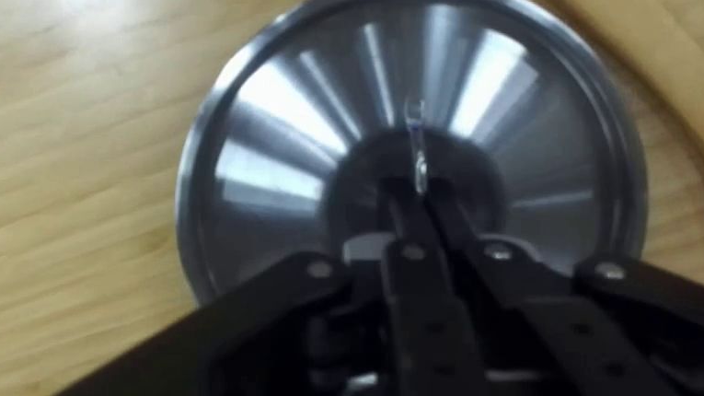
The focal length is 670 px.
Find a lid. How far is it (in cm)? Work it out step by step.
Pixel: (412, 59)
Edge pixels: (185, 147), (626, 112)
Span in pixels = sqrt((626 - 185)^2 + (147 - 112)^2) = 442 px
Real span ≈ 11.6 cm
Distance = focal length * real span / span in pixels = 670 * 11.6 / 442 = 17.6 cm
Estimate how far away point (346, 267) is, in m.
0.122
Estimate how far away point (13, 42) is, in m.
0.184
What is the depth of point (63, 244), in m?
0.191
